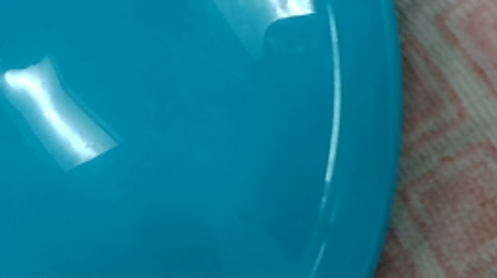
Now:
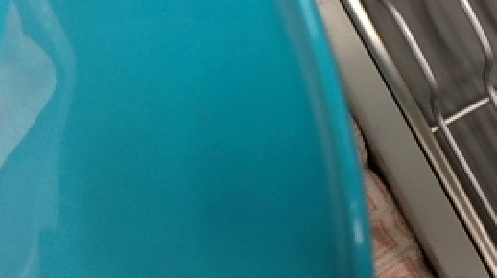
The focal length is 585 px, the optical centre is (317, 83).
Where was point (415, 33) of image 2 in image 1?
out of view
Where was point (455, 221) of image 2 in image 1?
out of view
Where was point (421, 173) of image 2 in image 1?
out of view
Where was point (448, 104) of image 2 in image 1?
out of view
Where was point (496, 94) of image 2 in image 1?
out of view
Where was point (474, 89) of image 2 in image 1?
out of view
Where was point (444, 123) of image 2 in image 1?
out of view
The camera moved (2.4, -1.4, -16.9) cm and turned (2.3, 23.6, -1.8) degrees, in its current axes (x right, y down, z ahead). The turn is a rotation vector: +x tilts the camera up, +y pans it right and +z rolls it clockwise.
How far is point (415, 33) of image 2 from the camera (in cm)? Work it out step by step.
Same point in image 1: out of view, so can't triangulate
Depth by eye: about 32.8 cm
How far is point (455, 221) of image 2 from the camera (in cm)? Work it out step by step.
Same point in image 1: out of view, so can't triangulate
Depth by eye: about 24.2 cm
